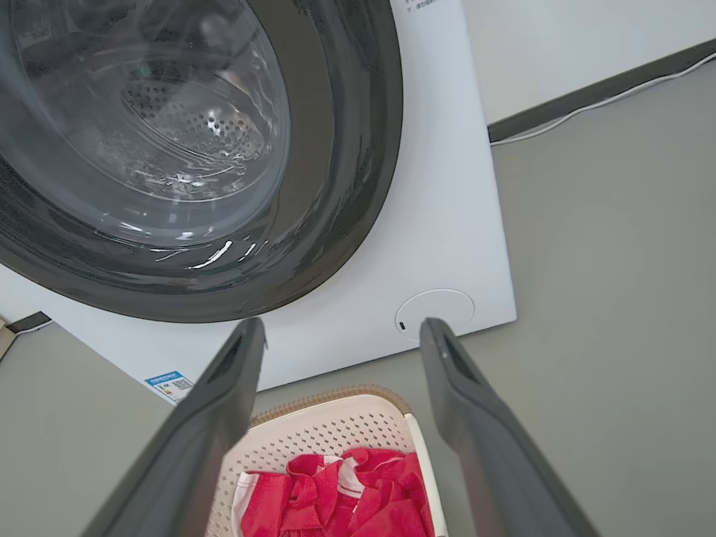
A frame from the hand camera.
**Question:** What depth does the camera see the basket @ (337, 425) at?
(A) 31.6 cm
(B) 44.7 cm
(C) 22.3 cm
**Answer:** (B) 44.7 cm

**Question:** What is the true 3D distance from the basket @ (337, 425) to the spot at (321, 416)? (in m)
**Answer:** 0.022 m

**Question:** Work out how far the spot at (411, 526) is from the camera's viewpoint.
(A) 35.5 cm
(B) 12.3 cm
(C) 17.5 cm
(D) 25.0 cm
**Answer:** (A) 35.5 cm

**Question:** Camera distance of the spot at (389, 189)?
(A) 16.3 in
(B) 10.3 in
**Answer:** (A) 16.3 in

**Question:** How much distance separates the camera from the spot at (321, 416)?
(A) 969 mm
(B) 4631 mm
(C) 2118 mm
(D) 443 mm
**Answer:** (D) 443 mm

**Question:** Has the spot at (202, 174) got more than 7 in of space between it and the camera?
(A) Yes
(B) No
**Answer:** (A) Yes

